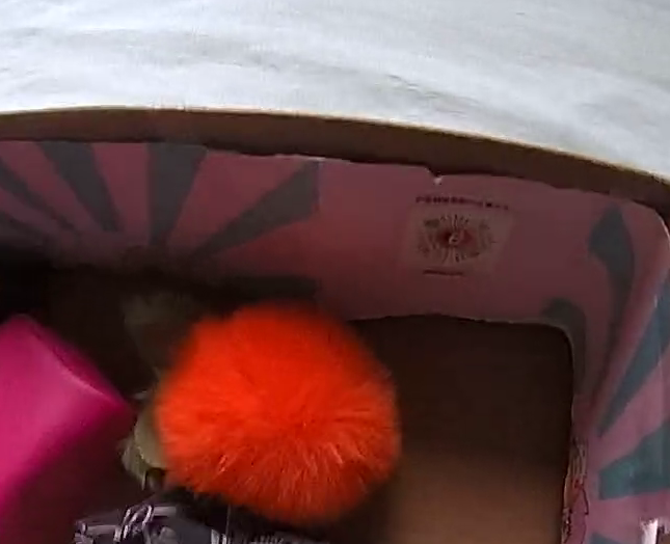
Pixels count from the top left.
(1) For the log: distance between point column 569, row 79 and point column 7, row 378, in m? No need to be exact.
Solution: 0.28 m
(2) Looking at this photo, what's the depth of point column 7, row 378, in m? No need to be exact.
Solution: 0.19 m
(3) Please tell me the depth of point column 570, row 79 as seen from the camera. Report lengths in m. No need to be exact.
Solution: 0.29 m
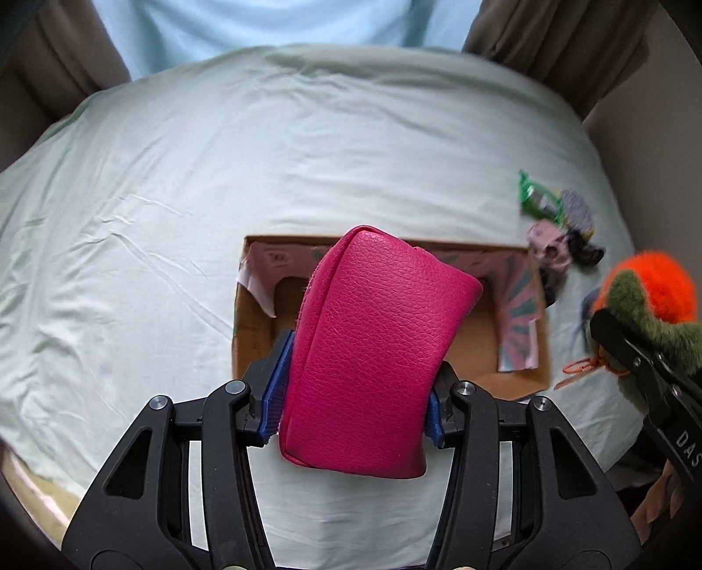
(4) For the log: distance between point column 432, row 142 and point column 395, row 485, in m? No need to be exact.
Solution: 0.53 m
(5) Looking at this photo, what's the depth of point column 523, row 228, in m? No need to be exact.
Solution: 0.39 m
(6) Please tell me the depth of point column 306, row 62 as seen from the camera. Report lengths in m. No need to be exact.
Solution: 0.45 m
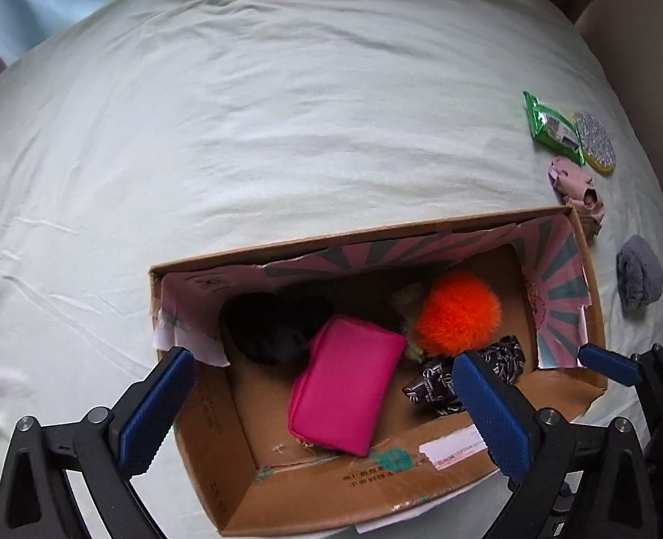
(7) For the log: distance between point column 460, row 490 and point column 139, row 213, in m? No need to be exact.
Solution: 0.35 m
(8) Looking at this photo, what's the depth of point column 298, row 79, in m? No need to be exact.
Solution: 0.29 m
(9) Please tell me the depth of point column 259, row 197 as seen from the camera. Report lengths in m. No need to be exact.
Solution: 0.27 m
